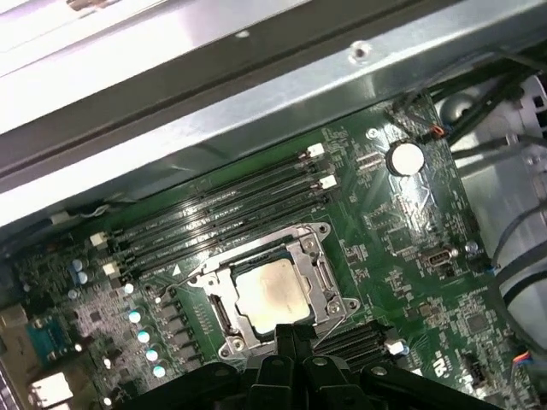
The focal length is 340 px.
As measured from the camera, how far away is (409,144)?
0.217 meters

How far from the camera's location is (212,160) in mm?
186

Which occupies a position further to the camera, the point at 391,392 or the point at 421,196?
the point at 421,196

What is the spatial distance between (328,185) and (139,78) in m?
0.149

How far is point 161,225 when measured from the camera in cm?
22.8

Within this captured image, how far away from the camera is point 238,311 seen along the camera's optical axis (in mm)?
226

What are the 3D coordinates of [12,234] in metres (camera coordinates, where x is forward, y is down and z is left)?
(0.170, 0.012, 0.132)

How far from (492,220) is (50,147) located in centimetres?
26.3

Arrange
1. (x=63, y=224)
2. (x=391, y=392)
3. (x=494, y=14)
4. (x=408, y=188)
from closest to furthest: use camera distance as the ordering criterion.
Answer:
1. (x=494, y=14)
2. (x=391, y=392)
3. (x=63, y=224)
4. (x=408, y=188)

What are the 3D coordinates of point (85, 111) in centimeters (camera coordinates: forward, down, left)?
(7.5, -2.2, 4.1)

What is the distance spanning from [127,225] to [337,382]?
6.96 inches

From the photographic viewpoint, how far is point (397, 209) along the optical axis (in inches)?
8.87

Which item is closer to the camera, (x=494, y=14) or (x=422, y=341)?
(x=494, y=14)

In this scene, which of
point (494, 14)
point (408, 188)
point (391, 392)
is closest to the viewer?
point (494, 14)

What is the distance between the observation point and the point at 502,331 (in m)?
0.231

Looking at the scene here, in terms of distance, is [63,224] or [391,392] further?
[63,224]

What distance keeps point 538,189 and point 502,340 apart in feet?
0.355

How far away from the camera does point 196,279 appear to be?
23.1 centimetres

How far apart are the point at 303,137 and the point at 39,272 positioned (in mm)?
206

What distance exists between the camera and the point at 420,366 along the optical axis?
23.4 cm

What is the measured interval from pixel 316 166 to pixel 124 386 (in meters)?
0.205

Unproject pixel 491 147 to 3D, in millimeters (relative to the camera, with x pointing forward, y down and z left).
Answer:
(235, -44, -154)

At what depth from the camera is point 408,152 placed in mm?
217
